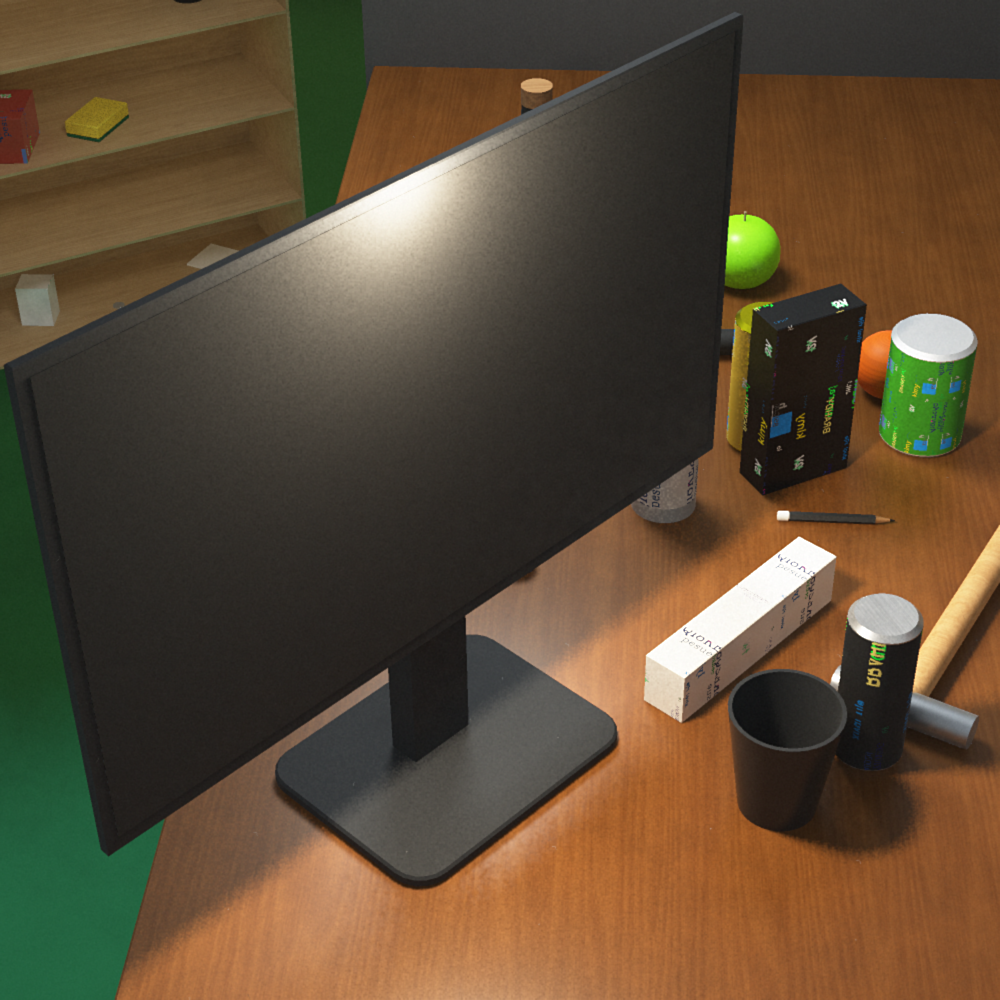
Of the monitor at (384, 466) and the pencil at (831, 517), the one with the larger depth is the pencil.
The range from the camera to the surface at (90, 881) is 2.47 m.
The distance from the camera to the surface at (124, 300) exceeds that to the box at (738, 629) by 2.07 m.
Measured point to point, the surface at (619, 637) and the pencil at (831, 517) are 0.24 m apart.
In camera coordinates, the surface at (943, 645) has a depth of 1.51 m.
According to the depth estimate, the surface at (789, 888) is 1.35 m from the camera.
